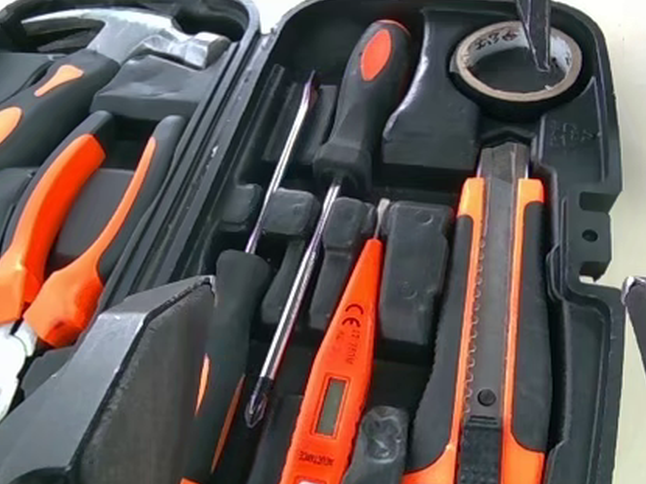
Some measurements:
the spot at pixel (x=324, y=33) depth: 286 mm
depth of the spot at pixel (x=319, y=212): 223 mm
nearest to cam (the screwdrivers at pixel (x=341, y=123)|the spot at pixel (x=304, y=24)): the screwdrivers at pixel (x=341, y=123)
